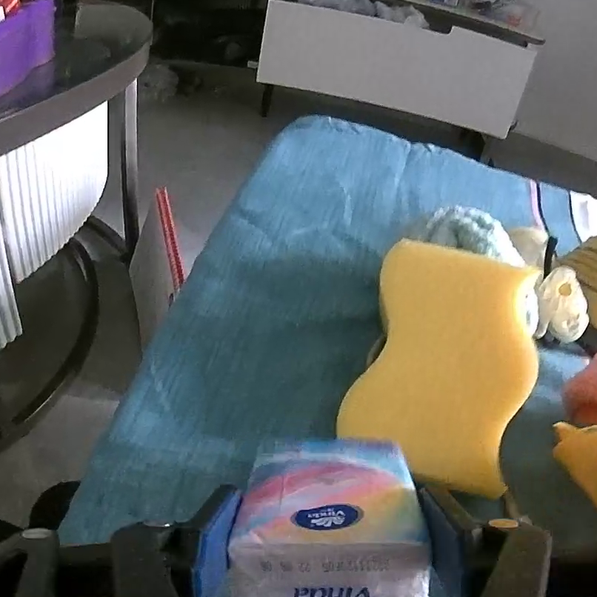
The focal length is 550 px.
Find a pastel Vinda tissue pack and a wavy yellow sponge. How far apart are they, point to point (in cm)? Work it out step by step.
Pastel Vinda tissue pack: at (330, 532), depth ~ 12.0 cm
Wavy yellow sponge: at (444, 377), depth ~ 20.4 cm
Offset across the image ~ 5.4 cm
Depth offset = 20.4 - 12.0 = 8.4 cm
Distance = sqrt(offset across the image**2 + depth offset**2) = sqrt(5.4**2 + 8.4**2) = 10.0 cm
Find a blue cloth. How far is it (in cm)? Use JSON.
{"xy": [228, 324], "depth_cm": 26.7}
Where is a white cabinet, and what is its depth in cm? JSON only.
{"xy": [390, 58], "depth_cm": 101.8}
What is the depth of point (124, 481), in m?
0.20
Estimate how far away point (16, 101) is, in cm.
30.7
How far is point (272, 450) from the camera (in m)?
0.16
